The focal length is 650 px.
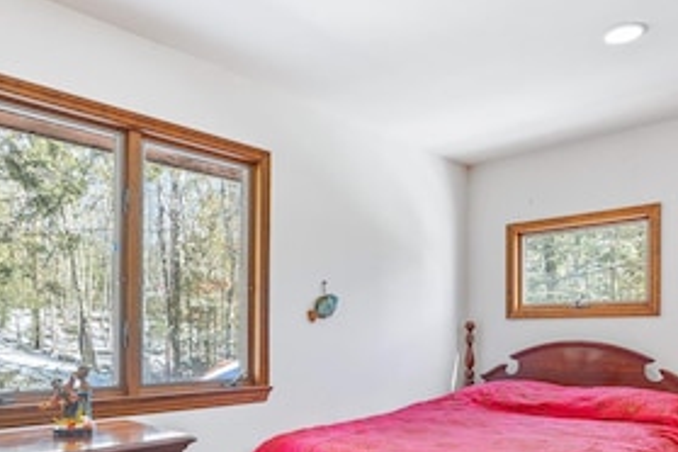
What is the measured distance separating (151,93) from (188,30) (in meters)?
0.31

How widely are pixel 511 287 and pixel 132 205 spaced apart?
9.21 feet

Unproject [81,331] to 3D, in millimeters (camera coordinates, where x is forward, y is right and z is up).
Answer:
(2597, -1071, -443)

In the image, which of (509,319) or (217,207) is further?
(509,319)

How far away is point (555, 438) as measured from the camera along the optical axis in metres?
2.98

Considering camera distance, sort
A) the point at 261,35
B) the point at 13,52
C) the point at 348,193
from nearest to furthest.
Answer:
the point at 13,52 < the point at 261,35 < the point at 348,193

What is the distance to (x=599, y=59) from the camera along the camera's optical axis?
130 inches

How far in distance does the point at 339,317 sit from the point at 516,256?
5.07 ft

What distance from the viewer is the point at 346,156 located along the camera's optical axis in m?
3.98

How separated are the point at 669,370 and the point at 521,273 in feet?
3.71

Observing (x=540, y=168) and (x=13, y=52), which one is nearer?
(x=13, y=52)

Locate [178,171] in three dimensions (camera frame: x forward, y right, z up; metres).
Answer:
(3.13, -0.77, 0.24)

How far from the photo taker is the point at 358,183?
4.03m

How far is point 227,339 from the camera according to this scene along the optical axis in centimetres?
322

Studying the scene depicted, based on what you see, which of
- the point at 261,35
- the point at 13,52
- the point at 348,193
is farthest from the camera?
the point at 348,193

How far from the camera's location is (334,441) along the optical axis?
2.88 meters

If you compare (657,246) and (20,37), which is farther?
(657,246)

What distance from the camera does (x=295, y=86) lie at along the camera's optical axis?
140 inches

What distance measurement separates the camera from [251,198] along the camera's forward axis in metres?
3.41

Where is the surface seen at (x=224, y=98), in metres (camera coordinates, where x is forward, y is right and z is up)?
(3.30, -0.57, 0.59)

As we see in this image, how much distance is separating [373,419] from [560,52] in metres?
2.04

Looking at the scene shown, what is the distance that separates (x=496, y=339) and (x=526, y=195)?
1.00 meters

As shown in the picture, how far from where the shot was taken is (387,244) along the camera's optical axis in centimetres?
418
